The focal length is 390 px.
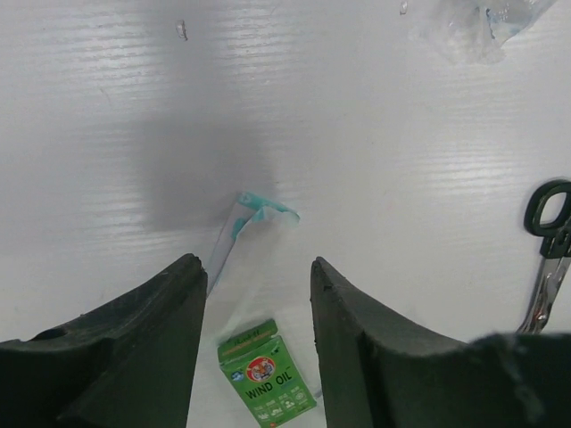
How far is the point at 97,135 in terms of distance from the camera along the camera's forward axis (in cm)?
15.5

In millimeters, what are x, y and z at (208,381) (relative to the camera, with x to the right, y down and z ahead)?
(-44, 96, 218)

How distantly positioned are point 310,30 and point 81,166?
110mm

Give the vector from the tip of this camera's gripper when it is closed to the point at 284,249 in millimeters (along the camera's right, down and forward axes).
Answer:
(11, 0, 46)

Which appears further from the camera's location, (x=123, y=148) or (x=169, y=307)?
(x=123, y=148)

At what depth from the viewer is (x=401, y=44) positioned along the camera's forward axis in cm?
16.9

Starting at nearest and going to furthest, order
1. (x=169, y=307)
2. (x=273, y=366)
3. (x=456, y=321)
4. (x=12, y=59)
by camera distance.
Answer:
(x=169, y=307)
(x=12, y=59)
(x=273, y=366)
(x=456, y=321)

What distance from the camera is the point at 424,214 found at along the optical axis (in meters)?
0.206

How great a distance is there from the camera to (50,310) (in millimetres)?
180

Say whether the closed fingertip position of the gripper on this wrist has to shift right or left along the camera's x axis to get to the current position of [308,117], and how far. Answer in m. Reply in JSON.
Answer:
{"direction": "right", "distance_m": 0.021}

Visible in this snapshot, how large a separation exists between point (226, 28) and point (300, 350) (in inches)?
6.76

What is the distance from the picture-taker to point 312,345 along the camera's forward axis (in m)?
0.224

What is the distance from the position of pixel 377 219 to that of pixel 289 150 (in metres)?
0.061

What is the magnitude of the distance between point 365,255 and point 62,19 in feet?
0.558

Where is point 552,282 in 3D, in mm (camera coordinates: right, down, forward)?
(165, 42, 243)

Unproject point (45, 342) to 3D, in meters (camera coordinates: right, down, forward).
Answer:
(-0.039, 0.021, 0.061)

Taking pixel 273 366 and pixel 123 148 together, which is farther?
pixel 273 366

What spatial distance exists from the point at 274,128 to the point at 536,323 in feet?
0.706

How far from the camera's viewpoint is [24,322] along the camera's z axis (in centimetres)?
17.9

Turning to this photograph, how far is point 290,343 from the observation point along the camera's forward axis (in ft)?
0.720

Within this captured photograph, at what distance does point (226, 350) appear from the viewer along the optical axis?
0.662 ft

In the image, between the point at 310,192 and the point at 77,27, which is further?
the point at 310,192

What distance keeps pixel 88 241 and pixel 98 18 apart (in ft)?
0.304

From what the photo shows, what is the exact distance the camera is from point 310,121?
17.3 cm

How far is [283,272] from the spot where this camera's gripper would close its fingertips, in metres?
0.054

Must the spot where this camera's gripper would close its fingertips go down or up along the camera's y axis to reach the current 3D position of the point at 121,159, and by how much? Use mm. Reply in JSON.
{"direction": "up", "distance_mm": 41}

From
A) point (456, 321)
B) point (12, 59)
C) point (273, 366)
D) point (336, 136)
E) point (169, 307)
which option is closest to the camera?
point (169, 307)
